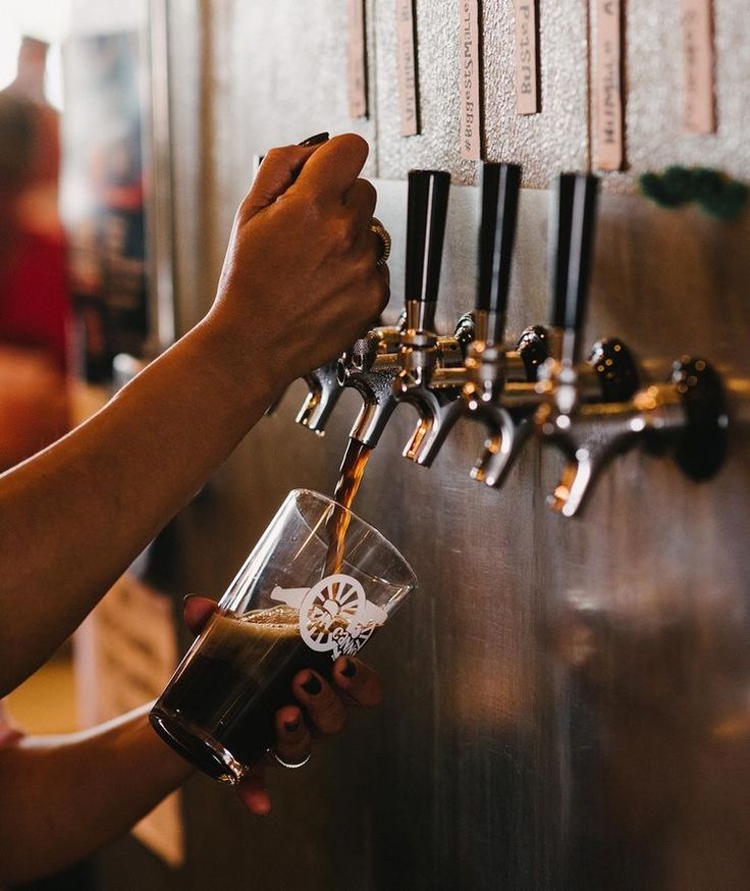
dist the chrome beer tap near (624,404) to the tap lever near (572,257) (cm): 10
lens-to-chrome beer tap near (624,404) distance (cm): 103
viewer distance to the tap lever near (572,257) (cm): 97
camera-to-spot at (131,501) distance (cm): 107
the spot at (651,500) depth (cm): 108
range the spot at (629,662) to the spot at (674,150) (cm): 31
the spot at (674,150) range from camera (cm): 103
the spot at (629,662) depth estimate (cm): 111
